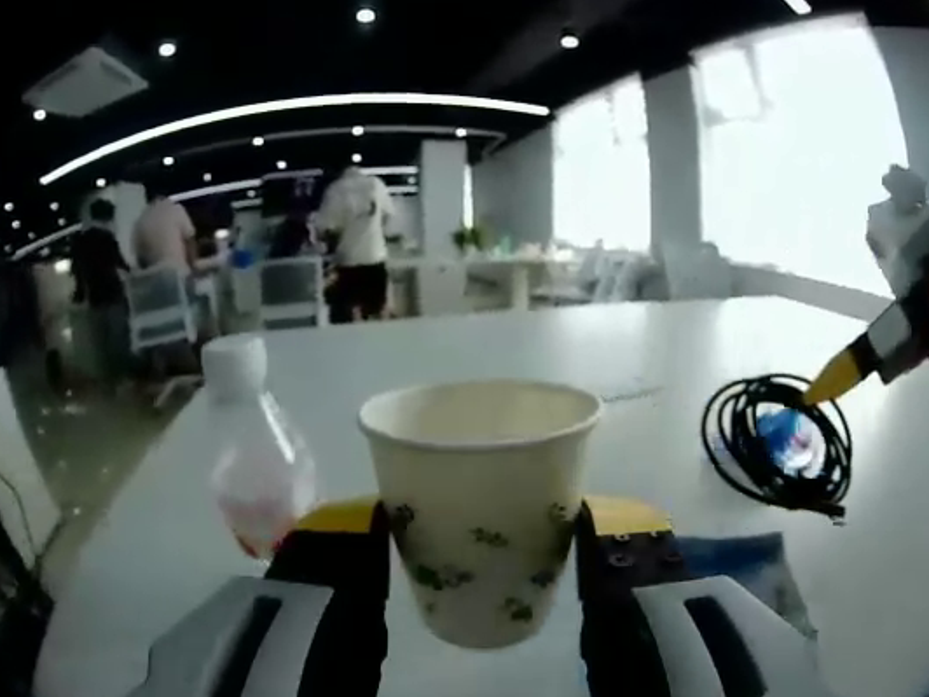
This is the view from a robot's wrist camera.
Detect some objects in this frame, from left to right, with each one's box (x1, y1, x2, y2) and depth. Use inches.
clear plastic bottle: [203, 335, 318, 559], 5.5 in
white office chair: [258, 257, 327, 330], 81.1 in
green potted plant: [452, 225, 487, 255], 141.4 in
white office chair: [592, 253, 644, 302], 93.3 in
white office chair: [662, 243, 732, 300], 55.2 in

